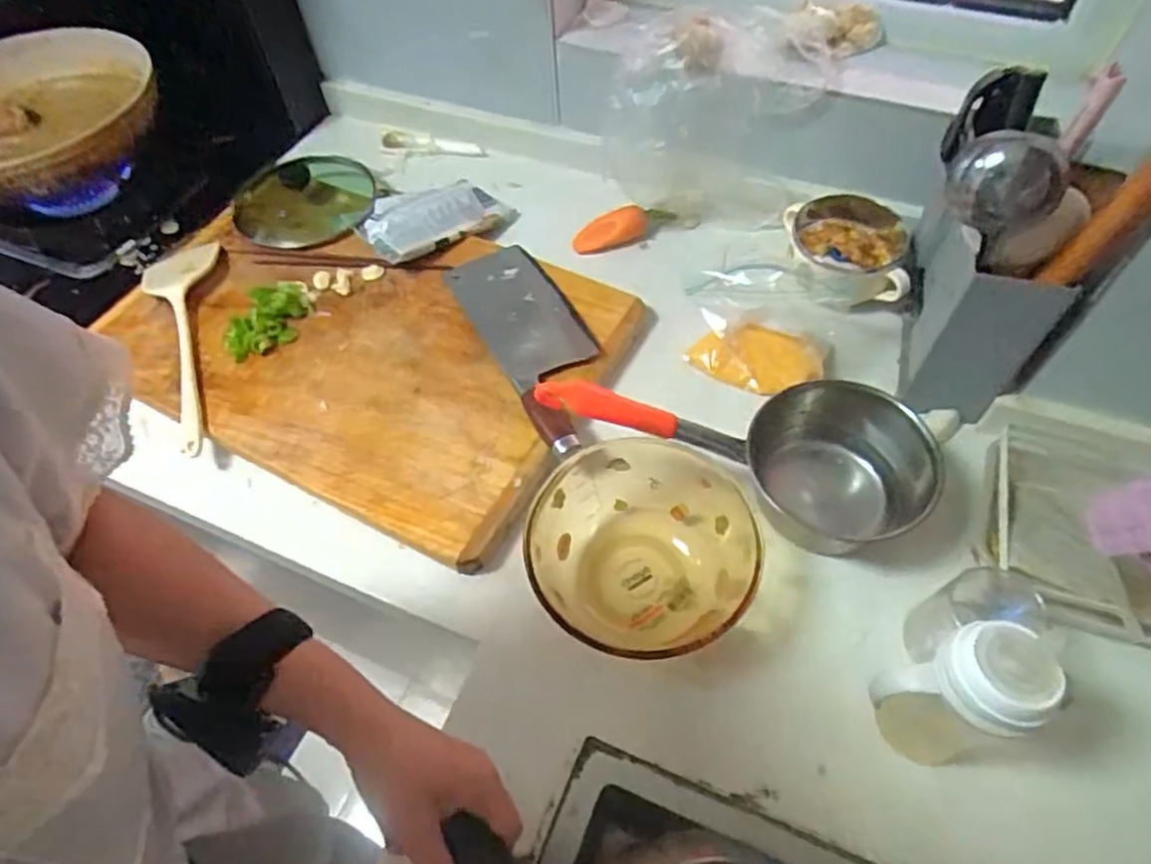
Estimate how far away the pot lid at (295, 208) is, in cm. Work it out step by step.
Edge pixels: (233, 221), (377, 185)
Actual span ≈ 18.5 cm
Span in the image = √((377 - 233)² + (221 - 185)²) = 148 px
Focal length ≈ 680 px
Distance = focal length · actual span / span in the image = 680 · 18.5 / 148 = 85.0 cm
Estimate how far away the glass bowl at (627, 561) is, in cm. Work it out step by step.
Edge pixels: (521, 548), (763, 548)
Actual span ≈ 20.2 cm
Span in the image = 763 - 521 = 242 px
Distance = focal length · actual span / span in the image = 680 · 20.2 / 242 = 56.8 cm
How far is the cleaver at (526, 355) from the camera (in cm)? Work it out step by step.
Edge pixels: (463, 263), (578, 448)
Actual span ≈ 22.6 cm
Span in the image = √((578 - 463)² + (448 - 263)²) = 218 px
Distance = focal length · actual span / span in the image = 680 · 22.6 / 218 = 70.5 cm
